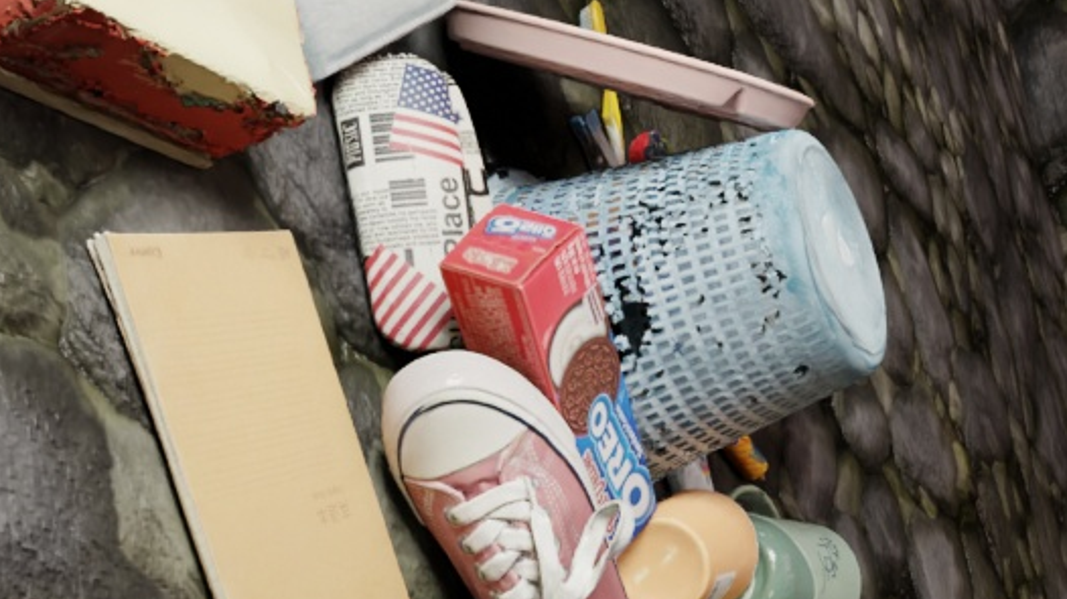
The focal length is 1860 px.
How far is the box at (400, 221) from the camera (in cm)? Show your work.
Endpoints: (390, 54), (448, 345)
True size ≈ 15.7 cm
Size in pixels = √((448 - 390)² + (345 - 54)²) = 297 px
Depth = focal length · true size / size in pixels = 1860 · 15.7 / 297 = 98.3 cm
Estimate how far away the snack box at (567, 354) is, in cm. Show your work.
Endpoints: (514, 204), (614, 557)
True size ≈ 19.4 cm
Size in pixels = √((614 - 514)² + (557 - 204)²) = 367 px
Depth = focal length · true size / size in pixels = 1860 · 19.4 / 367 = 98.3 cm
